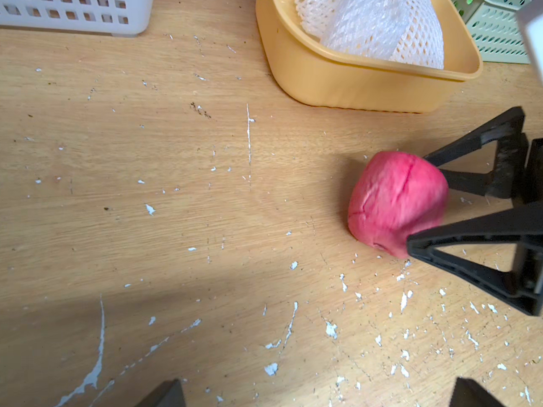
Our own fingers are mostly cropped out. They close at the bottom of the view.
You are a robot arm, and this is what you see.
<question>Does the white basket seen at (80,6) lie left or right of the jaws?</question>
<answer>left</answer>
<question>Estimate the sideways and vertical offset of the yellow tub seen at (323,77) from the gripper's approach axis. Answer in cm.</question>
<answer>1.0 centimetres right / 9.2 centimetres up</answer>
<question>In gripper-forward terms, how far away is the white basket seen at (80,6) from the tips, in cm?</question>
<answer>17.9 centimetres</answer>
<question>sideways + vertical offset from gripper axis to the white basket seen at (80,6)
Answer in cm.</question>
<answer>16.0 centimetres left / 13.3 centimetres up</answer>
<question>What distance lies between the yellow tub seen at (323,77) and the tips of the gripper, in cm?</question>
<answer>23.5 centimetres</answer>
